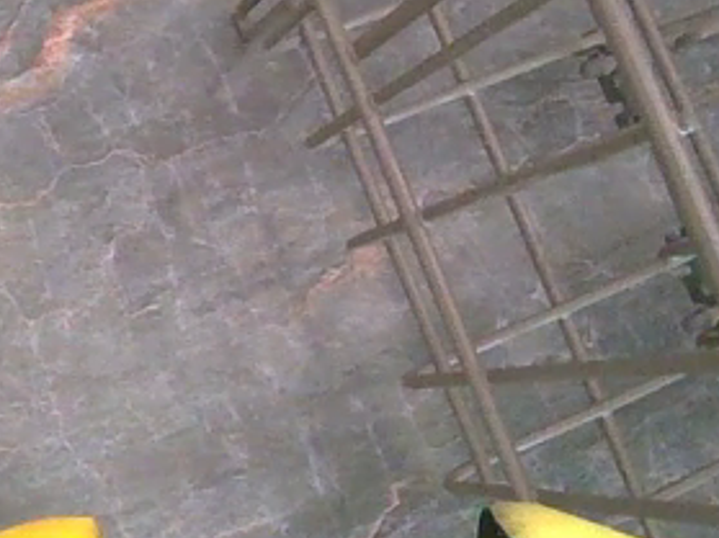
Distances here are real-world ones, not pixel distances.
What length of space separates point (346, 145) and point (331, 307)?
0.170 feet

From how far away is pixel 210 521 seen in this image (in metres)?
0.28

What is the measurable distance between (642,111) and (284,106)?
0.560 feet

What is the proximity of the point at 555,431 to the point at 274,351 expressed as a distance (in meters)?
0.08

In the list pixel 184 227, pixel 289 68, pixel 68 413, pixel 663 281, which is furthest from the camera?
pixel 663 281

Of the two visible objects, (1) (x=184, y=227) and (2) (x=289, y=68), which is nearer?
(1) (x=184, y=227)

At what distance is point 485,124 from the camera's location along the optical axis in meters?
0.34

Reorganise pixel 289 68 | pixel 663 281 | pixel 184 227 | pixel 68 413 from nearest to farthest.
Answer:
pixel 68 413 < pixel 184 227 < pixel 289 68 < pixel 663 281

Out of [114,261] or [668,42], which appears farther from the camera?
[668,42]

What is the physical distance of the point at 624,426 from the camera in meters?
0.35

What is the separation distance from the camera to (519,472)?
238mm

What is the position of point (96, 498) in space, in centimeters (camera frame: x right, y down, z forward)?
(-7.1, 6.1, 27.2)

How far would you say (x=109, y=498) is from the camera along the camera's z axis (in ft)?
0.90

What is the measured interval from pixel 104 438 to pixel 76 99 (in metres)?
0.10

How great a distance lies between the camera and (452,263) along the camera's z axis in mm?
331

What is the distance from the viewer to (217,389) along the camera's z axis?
291 mm

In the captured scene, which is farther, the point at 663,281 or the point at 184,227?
the point at 663,281

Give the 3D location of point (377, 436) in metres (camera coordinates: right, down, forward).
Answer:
(0.005, 0.050, 0.310)

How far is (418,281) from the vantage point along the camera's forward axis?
0.33 m

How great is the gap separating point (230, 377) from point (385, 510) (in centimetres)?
6.2

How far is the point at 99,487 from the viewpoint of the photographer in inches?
10.74

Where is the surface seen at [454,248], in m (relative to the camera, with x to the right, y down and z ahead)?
(0.030, -0.007, 0.332)

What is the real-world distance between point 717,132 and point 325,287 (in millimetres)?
174
